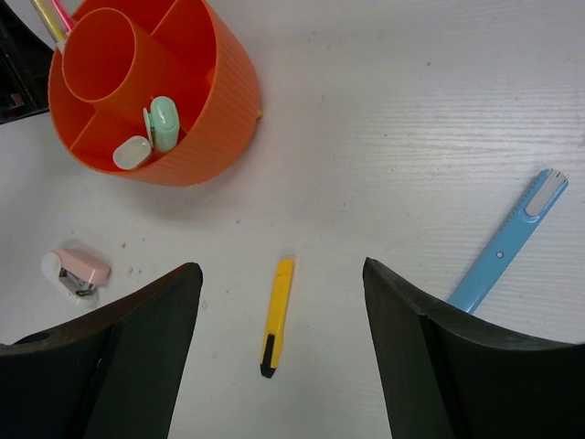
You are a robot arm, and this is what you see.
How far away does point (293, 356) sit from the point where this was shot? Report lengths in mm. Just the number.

303

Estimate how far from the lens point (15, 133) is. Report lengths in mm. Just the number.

416

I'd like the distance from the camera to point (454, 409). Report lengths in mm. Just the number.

66

